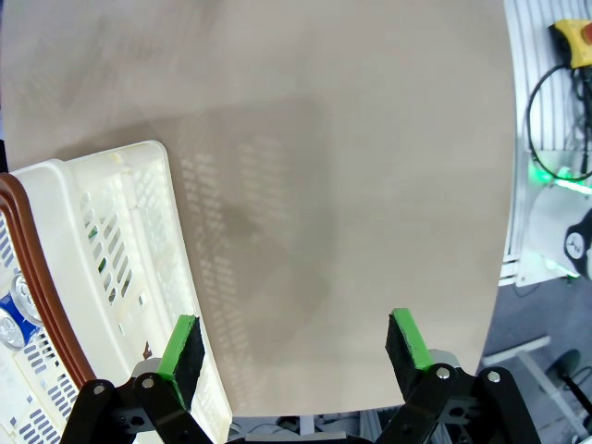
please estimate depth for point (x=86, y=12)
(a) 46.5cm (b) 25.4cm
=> (b)
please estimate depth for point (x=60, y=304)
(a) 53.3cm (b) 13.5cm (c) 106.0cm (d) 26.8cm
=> (b)
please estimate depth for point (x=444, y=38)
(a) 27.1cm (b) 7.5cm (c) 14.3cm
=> (a)
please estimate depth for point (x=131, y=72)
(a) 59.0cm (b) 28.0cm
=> (b)
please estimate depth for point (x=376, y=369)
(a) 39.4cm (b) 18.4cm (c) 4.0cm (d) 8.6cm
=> (a)
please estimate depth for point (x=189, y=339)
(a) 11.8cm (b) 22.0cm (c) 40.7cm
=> (a)
